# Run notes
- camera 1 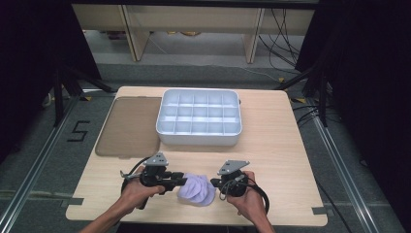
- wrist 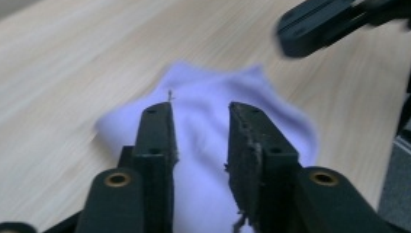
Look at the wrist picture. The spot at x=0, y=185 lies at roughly 13.0 cm from the camera.
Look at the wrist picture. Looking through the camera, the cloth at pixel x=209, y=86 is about 18.6 cm away.
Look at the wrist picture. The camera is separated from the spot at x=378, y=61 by 30.1 cm.
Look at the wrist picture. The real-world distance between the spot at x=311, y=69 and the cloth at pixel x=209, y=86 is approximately 11.3 cm.
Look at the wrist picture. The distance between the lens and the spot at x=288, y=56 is 16.5 cm.
